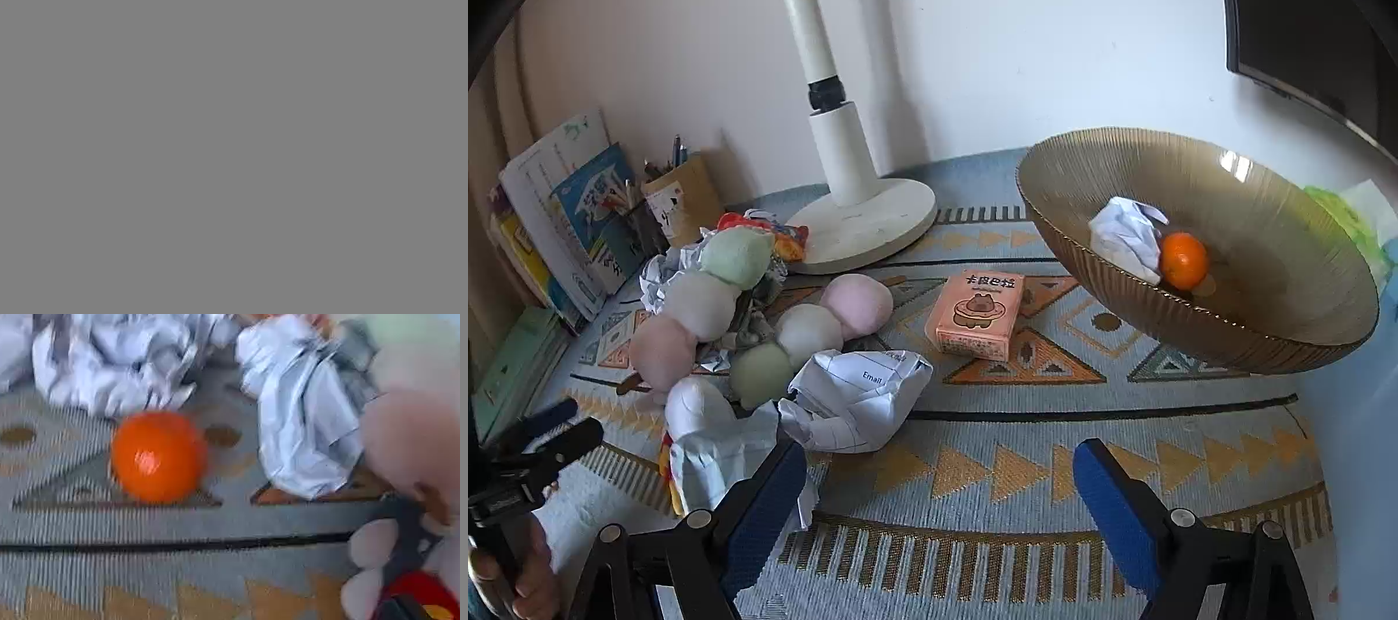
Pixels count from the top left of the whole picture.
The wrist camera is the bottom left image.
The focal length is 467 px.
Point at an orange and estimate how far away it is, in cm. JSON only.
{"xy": [159, 456], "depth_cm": 18.1}
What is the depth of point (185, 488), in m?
0.189
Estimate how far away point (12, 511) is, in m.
0.180
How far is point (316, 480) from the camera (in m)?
0.194
